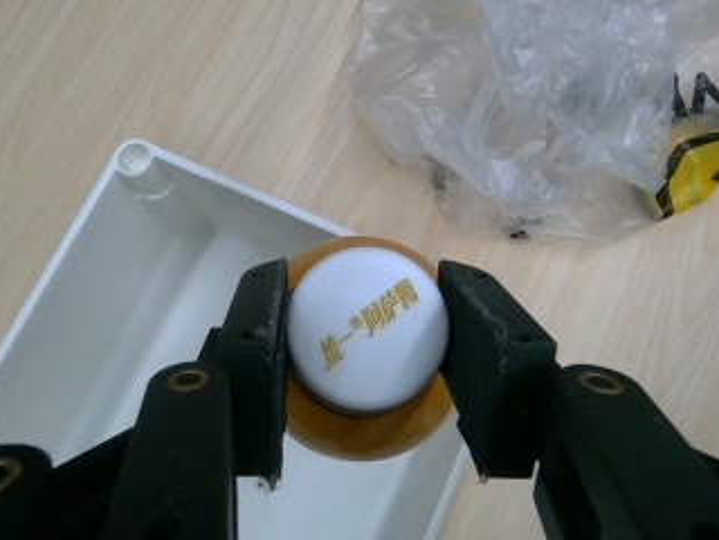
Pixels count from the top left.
At what distance from the camera does the upright bottle near 362,343 appear? Use mm. Roughly is fine. Answer in a sentence.
The scene depth at the upright bottle near 362,343 is 87 millimeters.
Out of pixel 416,111 and pixel 55,154, which one is the farther away? Answer in a sentence.
Seen from the camera, of pixel 416,111 and pixel 55,154 the further one is pixel 55,154.
What distance separates pixel 376,100 from the camera? Use mm. Roughly is fine. Answer in a sentence.
Pixel 376,100 lies at roughly 246 millimeters from the camera.
Which one is closer to the lens, pixel 437,340 or pixel 344,187, in this image? Answer in a sentence.
Of pixel 344,187 and pixel 437,340, the one nearer the lens is pixel 437,340.
Looking at this photo, what's the depth of pixel 104,347? Use mm. Roughly is fine. Answer in a sentence.
From the look of it, pixel 104,347 is 268 millimeters from the camera.
the depth at pixel 5,158? Use mm. Roughly is fine. Answer in a sentence.
Seen from the camera, pixel 5,158 lies at a depth of 309 millimeters.
Taking depth into account, what's the distance between pixel 344,187 and the upright bottle near 362,343? Use mm. Roughly is fine. Answer in a sentence.
The distance of pixel 344,187 from the upright bottle near 362,343 is about 226 millimeters.
